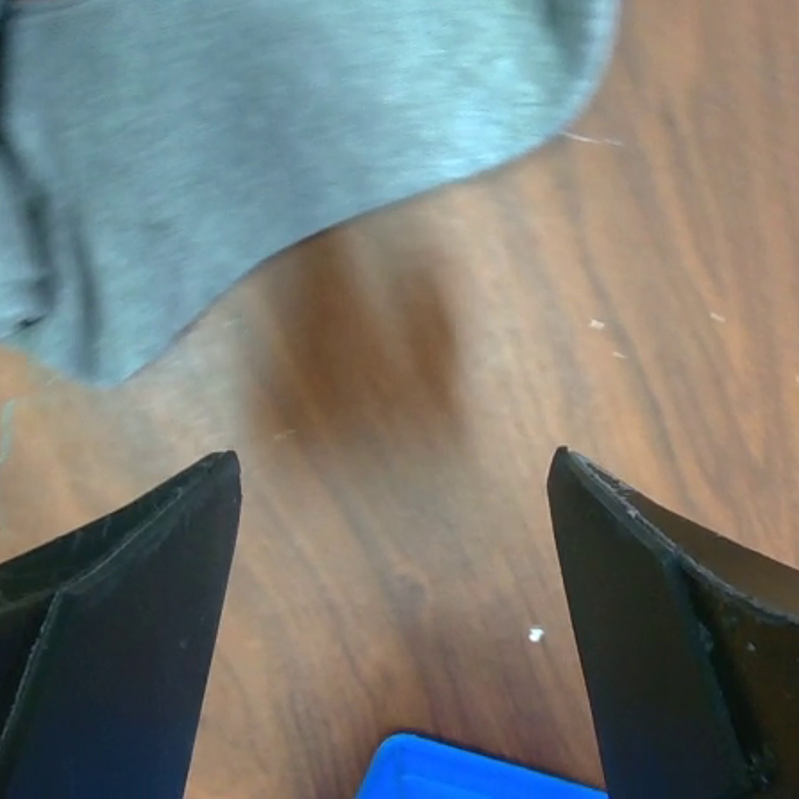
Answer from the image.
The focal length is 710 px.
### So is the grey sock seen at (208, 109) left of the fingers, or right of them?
Left

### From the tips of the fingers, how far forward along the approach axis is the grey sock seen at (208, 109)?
9.0 cm

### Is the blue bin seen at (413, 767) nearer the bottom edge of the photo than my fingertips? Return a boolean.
True

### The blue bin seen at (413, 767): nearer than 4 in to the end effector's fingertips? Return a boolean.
False

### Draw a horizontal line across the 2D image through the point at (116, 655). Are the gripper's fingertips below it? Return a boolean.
False

